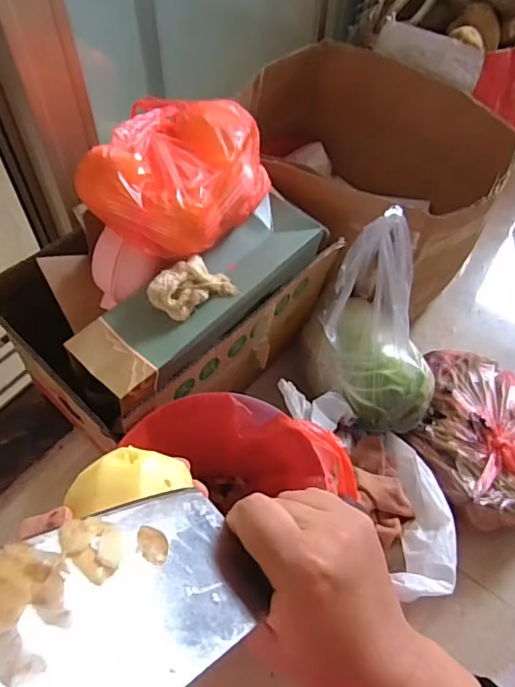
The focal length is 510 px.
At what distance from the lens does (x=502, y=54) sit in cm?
93.3

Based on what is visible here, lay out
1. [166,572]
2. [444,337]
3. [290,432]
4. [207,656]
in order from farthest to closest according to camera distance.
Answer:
[444,337] > [290,432] > [166,572] > [207,656]

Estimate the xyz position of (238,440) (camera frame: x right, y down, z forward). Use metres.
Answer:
(-0.024, 0.121, 0.626)

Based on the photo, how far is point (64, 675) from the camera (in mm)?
176

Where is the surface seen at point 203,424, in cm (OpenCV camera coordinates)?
(-6.7, 10.1, 62.2)

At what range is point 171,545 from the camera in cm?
25.2

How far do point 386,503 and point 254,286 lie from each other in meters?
0.335

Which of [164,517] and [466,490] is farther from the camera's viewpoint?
[466,490]

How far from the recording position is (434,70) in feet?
3.254

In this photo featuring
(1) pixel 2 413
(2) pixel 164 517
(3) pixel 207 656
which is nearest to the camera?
(3) pixel 207 656

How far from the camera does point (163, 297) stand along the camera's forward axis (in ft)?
1.852

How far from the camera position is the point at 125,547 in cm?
23.6

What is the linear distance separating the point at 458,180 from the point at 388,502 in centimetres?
69.3

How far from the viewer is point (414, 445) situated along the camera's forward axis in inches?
31.08

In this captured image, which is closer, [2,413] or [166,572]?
[166,572]

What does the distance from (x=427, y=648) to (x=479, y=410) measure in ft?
1.985

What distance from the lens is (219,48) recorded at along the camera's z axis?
979 mm

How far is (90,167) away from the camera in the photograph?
57.8 centimetres

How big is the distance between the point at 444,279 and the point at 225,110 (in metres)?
0.501

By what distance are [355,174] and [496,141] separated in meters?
0.292

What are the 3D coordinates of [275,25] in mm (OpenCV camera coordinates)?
(35, -644, 1047)

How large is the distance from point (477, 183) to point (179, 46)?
618 millimetres

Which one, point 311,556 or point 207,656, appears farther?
point 311,556
